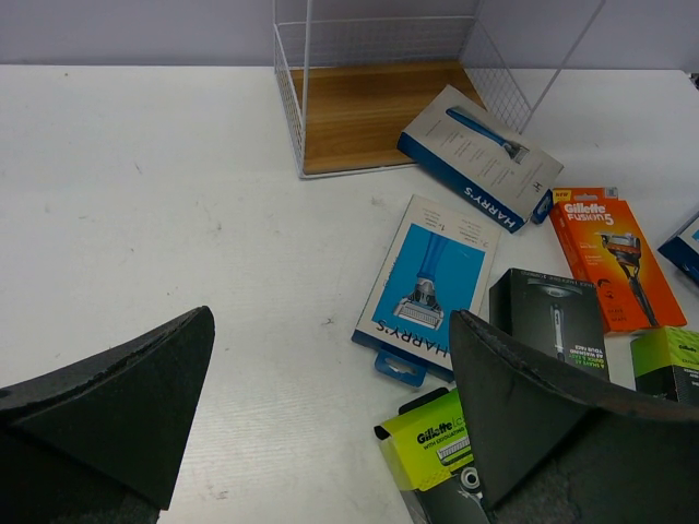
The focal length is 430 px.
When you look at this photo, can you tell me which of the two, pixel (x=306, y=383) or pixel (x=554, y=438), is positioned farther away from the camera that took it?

pixel (x=306, y=383)

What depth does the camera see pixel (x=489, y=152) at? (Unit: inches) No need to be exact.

21 inches

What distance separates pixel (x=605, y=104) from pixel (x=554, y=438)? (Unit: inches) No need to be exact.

31 inches

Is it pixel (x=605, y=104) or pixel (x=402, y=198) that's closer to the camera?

pixel (x=402, y=198)

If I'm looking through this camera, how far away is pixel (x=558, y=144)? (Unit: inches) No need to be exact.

25 inches

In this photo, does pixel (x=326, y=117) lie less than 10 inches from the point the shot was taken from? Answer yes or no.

no

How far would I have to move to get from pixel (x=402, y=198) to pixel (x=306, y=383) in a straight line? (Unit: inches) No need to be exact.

10 inches

